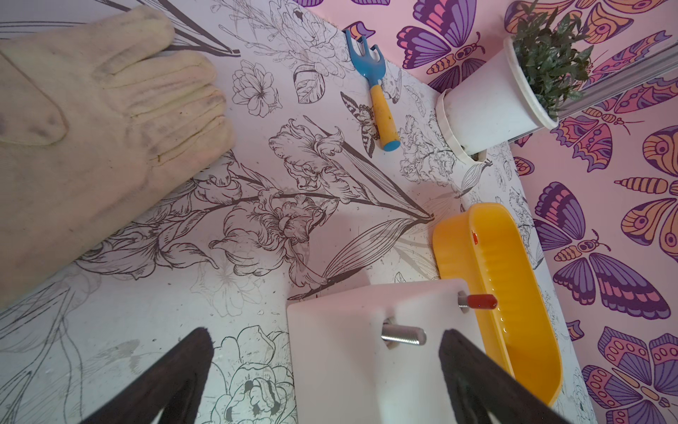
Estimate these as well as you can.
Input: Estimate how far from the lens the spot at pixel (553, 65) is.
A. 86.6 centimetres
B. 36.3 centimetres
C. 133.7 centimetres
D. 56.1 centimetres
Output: B. 36.3 centimetres
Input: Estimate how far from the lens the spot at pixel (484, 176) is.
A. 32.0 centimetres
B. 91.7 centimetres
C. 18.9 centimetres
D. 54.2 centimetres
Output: D. 54.2 centimetres
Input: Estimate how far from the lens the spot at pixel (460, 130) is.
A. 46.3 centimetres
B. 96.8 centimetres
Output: A. 46.3 centimetres
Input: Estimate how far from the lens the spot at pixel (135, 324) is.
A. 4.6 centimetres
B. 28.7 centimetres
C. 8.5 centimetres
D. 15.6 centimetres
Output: D. 15.6 centimetres
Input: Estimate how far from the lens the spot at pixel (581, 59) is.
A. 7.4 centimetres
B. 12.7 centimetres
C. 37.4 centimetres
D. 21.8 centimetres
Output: C. 37.4 centimetres
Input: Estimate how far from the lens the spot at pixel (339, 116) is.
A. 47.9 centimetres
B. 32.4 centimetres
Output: B. 32.4 centimetres
